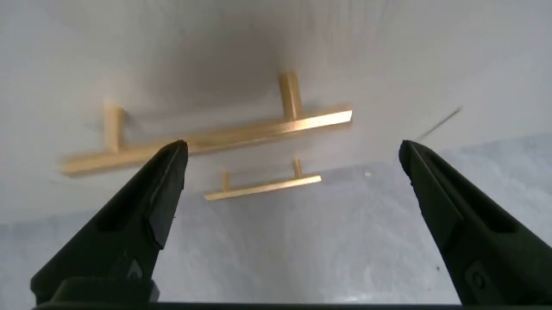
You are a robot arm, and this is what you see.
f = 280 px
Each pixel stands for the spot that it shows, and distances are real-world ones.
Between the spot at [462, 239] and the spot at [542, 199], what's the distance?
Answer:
Around 58.8 cm.
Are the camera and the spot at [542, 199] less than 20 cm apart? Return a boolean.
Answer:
False
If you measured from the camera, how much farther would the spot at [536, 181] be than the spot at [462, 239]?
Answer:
Around 41.6 cm.
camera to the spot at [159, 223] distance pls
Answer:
Around 8.9 cm.
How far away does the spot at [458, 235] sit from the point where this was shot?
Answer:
Around 8.2 cm.
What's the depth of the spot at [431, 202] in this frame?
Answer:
Around 9.5 cm.
